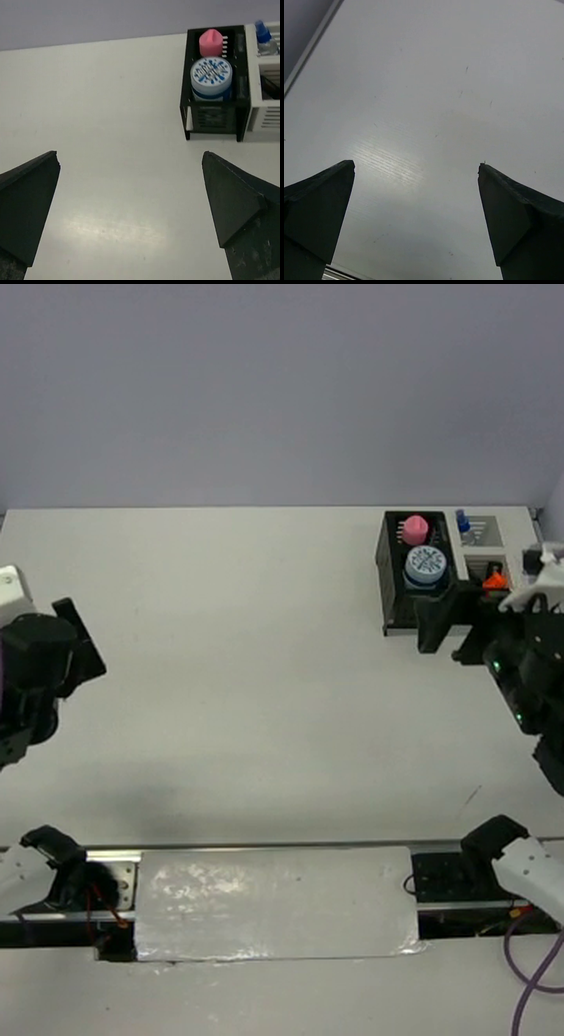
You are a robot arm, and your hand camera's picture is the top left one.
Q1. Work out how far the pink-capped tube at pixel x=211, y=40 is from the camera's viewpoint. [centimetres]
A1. 43.8

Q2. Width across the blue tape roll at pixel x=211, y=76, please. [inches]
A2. 2.4

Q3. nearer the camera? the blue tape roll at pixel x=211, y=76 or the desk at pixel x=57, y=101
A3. blue tape roll

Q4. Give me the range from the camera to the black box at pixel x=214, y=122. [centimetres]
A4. 46.0

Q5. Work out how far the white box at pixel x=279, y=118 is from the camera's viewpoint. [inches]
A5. 15.8

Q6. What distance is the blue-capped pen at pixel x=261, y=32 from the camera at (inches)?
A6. 17.7

